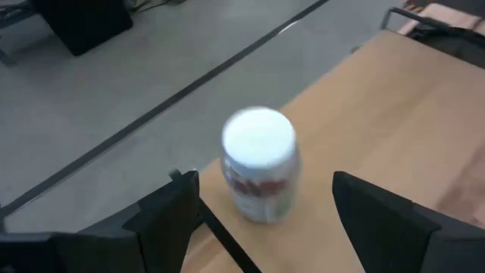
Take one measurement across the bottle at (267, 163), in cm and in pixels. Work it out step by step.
Real span ≈ 5.7 cm
Opposite edges: (222, 165), (299, 163)
Span in pixels = √((299 − 222)² + (165 − 163)²) = 77 px
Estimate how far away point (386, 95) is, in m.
0.320
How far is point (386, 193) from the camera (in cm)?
8.1
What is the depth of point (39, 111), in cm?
175.1
